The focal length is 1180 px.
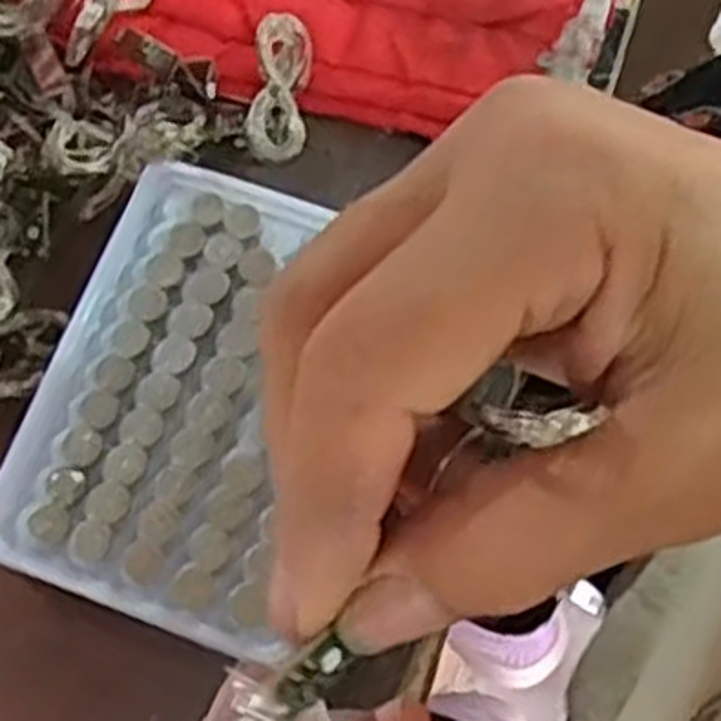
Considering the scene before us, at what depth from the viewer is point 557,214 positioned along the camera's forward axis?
0.550ft

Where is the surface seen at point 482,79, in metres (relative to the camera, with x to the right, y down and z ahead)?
(0.040, -0.093, 0.387)

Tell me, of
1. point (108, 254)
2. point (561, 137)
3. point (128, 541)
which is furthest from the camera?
point (108, 254)

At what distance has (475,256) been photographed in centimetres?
16.7

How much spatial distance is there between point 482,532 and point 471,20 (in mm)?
265

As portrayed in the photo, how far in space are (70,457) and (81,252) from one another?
0.070 meters

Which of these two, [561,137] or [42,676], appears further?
[42,676]

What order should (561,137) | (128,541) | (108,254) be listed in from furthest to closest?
1. (108,254)
2. (128,541)
3. (561,137)

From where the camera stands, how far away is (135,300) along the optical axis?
1.139ft

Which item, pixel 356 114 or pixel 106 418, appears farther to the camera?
pixel 356 114

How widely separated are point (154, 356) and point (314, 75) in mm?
114

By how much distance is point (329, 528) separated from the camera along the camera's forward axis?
171mm

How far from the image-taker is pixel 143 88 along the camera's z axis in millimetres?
386

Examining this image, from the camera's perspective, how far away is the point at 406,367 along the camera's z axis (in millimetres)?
166

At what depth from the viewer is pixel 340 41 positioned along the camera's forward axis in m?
0.394

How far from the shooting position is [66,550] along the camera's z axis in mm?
326

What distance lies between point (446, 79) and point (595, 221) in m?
0.231

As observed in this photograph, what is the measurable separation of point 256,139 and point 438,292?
8.89 inches

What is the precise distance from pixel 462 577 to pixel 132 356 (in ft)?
0.609

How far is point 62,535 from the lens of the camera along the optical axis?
1.072ft

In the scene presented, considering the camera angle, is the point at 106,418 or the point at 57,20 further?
the point at 57,20

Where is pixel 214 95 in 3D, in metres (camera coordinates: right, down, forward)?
(-0.048, -0.088, 0.388)

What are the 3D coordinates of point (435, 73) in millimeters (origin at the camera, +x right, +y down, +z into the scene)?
(25, -95, 388)
